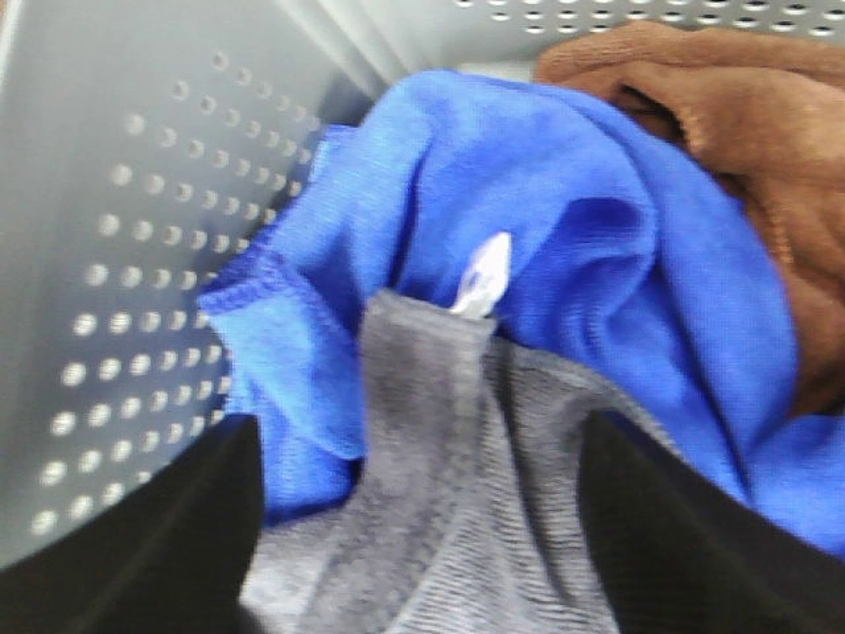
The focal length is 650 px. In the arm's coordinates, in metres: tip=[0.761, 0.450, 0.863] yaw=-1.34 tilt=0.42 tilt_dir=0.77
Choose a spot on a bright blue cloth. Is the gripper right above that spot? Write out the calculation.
Bright blue cloth: pixel (643, 276)
Where the gripper would land: (435, 440)
Error right in the picture ≈ 0.046 m
Error up in the picture ≈ 0.035 m
Picture right, in the arm's axes = (cos(yaw), sin(yaw)) = (cos(-1.34), sin(-1.34)) = (0.229, -0.973)
Picture up, in the arm's axes = (-sin(yaw), cos(yaw)) = (0.973, 0.229)
Move = error right × picture right + error up × picture up = 0.046 × (0.229, -0.973) + 0.035 × (0.973, 0.229) = (0.045, -0.037) m
New position = tip + move = (0.761, 0.450) + (0.045, -0.037) = (0.806, 0.413) m
Distance to move = √(0.045² + (-0.037)²) = 0.058 m
Lined up (within 0.02 m)? 0.058 ≥ 0.02, so no
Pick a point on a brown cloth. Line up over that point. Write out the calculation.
Brown cloth: pixel (749, 102)
Where the gripper would land: (435, 440)
Error right in the picture ≈ 0.078 m
Error up in the picture ≈ 0.086 m
Picture right, in the arm's axes = (cos(yaw), sin(yaw)) = (cos(-1.34), sin(-1.34)) = (0.229, -0.973)
Picture up, in the arm's axes = (-sin(yaw), cos(yaw)) = (0.973, 0.229)
Move = error right × picture right + error up × picture up = 0.078 × (0.229, -0.973) + 0.086 × (0.973, 0.229) = (0.102, -0.056) m
New position = tip + move = (0.761, 0.450) + (0.102, -0.056) = (0.863, 0.394) m
Distance to move = √(0.102² + (-0.056)²) = 0.116 m
Lined up already (within 0.02 m)? 0.116 ≥ 0.02, so no
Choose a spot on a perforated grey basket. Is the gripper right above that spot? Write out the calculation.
Perforated grey basket: pixel (160, 122)
Where the gripper would land: (435, 440)
Error right in the picture ≈ -0.056 m
Error up in the picture ≈ 0.065 m
Picture right, in the arm's axes = (cos(yaw), sin(yaw)) = (cos(-1.34), sin(-1.34)) = (0.229, -0.973)
Picture up, in the arm's axes = (-sin(yaw), cos(yaw)) = (0.973, 0.229)
Move = error right × picture right + error up × picture up = -0.056 × (0.229, -0.973) + 0.065 × (0.973, 0.229) = (0.050, 0.069) m
New position = tip + move = (0.761, 0.450) + (0.050, 0.069) = (0.811, 0.519) m
Distance to move = √(0.050² + 0.069²) = 0.085 m
Lined up (within 0.02 m)? 0.085 ≥ 0.02, so no
